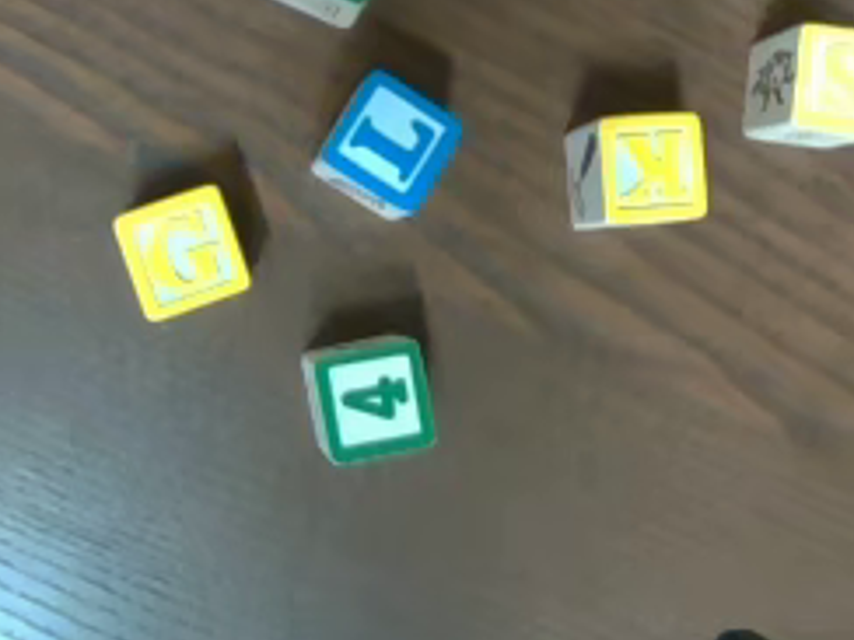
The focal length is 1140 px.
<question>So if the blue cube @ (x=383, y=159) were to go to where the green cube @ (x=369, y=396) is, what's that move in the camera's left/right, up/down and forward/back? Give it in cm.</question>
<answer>0.4 to the left, 6.6 down and 0.1 forward</answer>
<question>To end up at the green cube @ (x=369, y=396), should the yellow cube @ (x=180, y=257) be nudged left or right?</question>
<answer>right</answer>
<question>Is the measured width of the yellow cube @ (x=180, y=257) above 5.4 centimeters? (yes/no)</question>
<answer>no</answer>
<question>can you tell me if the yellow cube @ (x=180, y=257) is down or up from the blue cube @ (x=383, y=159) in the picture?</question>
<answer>down</answer>
